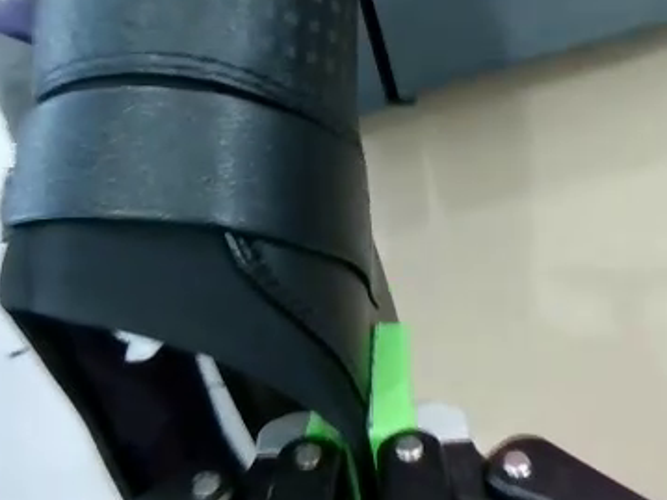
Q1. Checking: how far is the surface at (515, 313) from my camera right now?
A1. roughly 41.9 cm

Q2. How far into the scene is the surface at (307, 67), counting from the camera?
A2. roughly 11.0 cm

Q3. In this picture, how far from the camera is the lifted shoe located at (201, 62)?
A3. roughly 10.1 cm

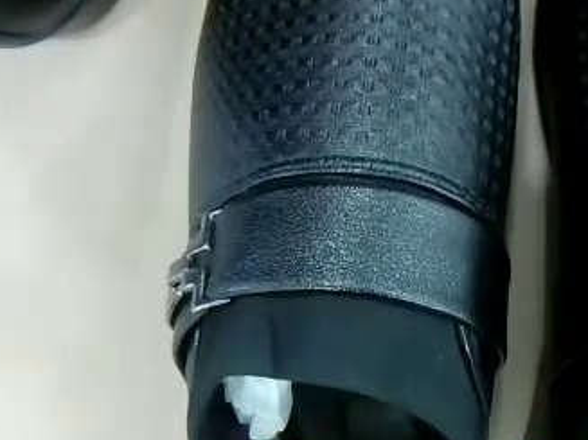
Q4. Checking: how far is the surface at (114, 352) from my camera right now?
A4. roughly 23.5 cm

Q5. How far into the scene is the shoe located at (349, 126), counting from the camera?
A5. roughly 13.2 cm

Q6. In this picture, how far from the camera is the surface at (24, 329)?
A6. roughly 23.9 cm

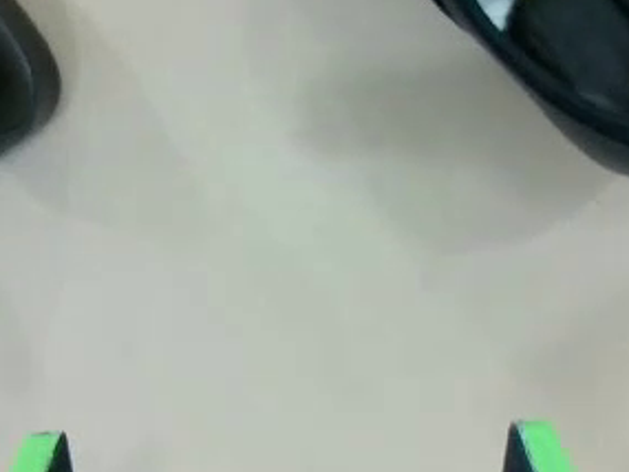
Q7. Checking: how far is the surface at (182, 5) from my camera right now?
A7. roughly 31.9 cm

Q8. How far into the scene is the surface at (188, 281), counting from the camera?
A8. roughly 35.3 cm

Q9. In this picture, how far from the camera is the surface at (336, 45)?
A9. roughly 31.4 cm

